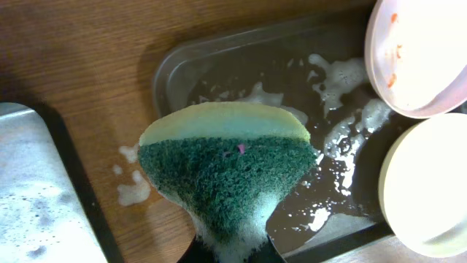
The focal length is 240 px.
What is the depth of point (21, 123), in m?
0.224
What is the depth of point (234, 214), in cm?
7.2
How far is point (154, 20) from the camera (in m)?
0.234
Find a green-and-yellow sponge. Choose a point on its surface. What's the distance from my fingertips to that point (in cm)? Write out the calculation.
Where the fingertips would meet: at (231, 215), depth ≈ 9.5 cm
Green-and-yellow sponge: at (227, 168), depth ≈ 7.2 cm
Ahead = object depth − fingertip depth = 7.2 − 9.5 = -2.3 cm
Right of the fingertips ≈ -0.1 cm
Down from the fingertips ≈ -2.3 cm
Total distance = √(ahead² + right² + down²) = √((-2.3)² + (-0.1)² + (-2.3)²) = 3.3 cm
